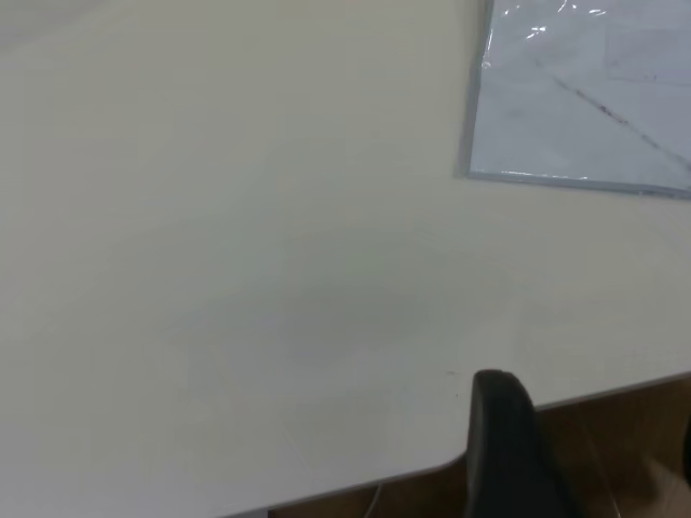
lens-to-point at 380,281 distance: 51.8 cm
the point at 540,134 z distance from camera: 56.4 cm
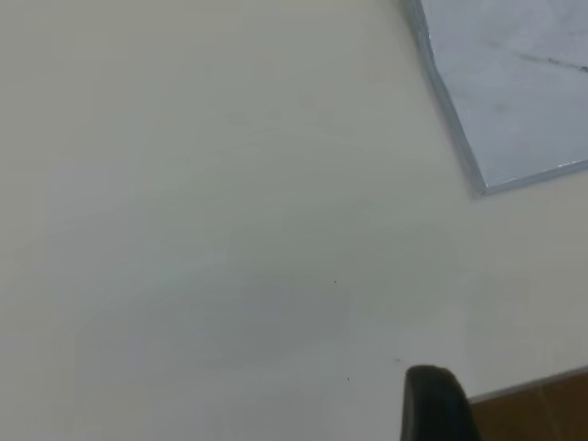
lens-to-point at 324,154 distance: 56.2 cm
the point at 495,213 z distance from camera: 52.8 cm
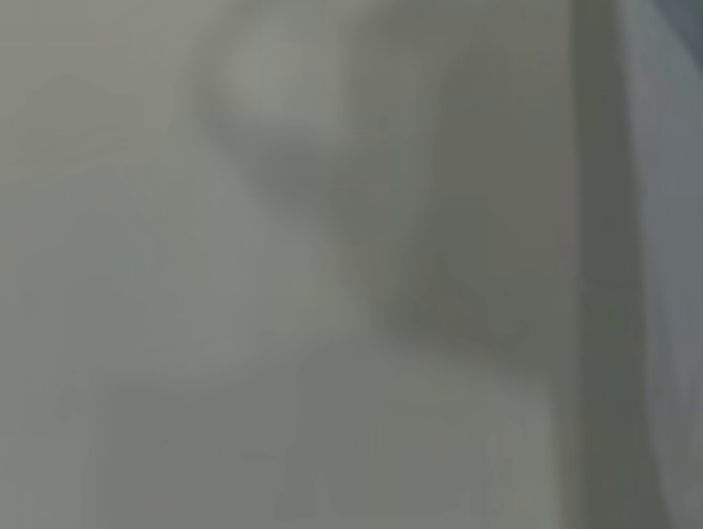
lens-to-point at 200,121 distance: 27.5 cm
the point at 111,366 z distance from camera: 26.1 cm
